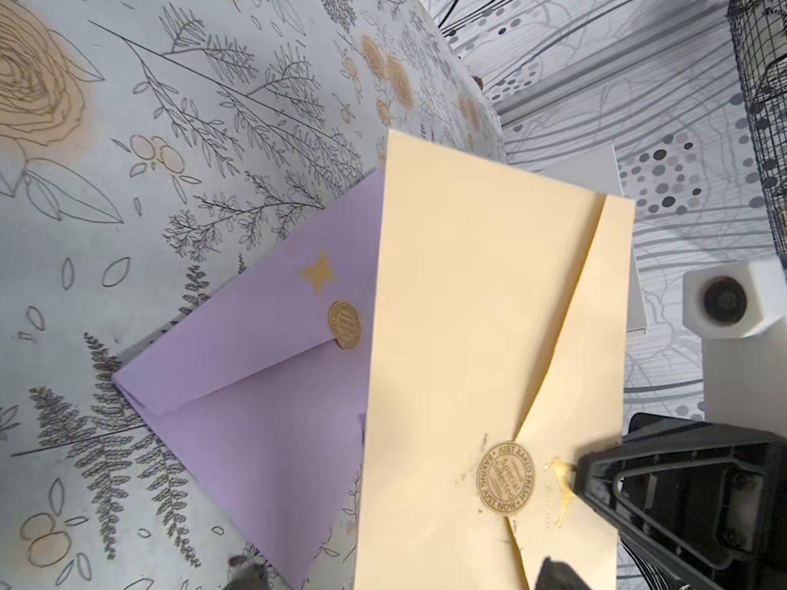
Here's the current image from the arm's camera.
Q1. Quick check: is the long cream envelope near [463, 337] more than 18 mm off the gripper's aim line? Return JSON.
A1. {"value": true}

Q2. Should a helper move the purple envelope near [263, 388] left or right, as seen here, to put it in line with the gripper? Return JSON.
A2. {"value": "right"}

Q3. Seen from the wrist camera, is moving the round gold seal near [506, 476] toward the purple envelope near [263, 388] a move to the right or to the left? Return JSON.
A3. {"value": "left"}

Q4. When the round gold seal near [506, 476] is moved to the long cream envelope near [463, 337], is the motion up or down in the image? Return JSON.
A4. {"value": "up"}

